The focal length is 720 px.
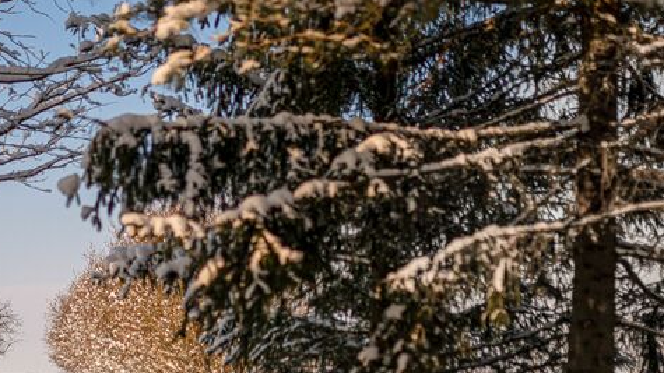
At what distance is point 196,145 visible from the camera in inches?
202

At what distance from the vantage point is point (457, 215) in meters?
7.19

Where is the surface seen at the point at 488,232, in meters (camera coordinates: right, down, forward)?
(1.04, 0.33, 5.08)

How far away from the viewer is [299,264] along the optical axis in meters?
4.97

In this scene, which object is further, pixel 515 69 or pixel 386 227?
pixel 515 69

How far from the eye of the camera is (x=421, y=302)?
5.00m

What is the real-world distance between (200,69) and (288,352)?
2964 mm

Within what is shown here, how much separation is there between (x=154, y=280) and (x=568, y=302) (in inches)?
164

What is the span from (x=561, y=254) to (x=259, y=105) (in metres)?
2.88

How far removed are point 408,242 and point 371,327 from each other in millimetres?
827

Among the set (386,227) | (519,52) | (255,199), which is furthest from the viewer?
(519,52)

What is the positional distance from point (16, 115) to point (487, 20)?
5083mm

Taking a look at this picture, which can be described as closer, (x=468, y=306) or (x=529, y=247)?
(x=529, y=247)

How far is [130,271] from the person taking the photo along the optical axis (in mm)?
5606

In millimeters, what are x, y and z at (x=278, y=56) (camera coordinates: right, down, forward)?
(-417, -951, 5527)

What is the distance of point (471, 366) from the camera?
662 cm

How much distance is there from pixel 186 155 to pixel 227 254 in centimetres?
90

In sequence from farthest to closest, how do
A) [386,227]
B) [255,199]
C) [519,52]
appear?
[519,52]
[386,227]
[255,199]

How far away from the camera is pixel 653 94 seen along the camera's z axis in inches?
252

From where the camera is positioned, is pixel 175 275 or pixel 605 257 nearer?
pixel 175 275

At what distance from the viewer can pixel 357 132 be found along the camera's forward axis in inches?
220

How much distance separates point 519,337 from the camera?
6646mm

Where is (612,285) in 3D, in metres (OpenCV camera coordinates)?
(2.26, 0.83, 6.16)
